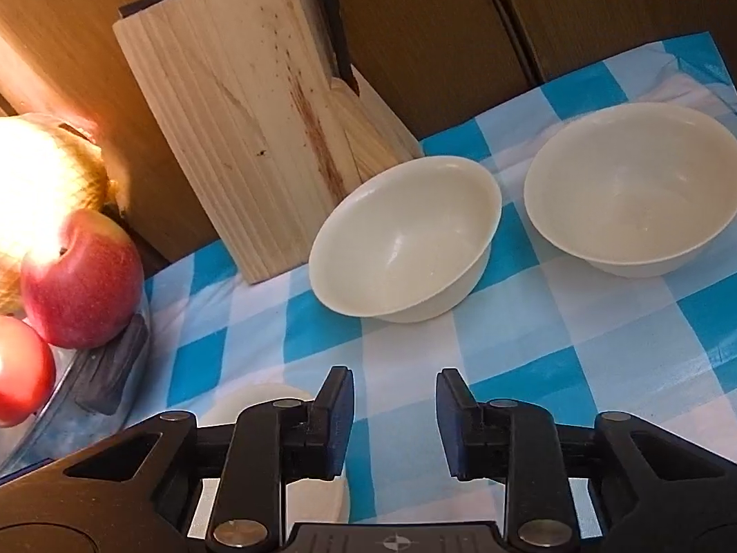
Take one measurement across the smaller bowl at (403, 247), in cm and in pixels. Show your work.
Actual size ≈ 10.3 cm
Opposite edges: (381, 318), (427, 157)
Apparent size = √((427 - 381)² + (318 - 157)²) = 167 px
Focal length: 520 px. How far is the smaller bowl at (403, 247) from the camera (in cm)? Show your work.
Distance = focal length · actual size / apparent size = 520 · 10.3 / 167 = 32.1 cm
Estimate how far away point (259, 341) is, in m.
0.35
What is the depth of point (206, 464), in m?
0.09
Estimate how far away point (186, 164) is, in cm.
31.5
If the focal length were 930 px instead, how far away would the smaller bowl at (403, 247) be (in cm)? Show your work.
Distance = focal length · actual size / apparent size = 930 · 10.3 / 167 = 57.4 cm
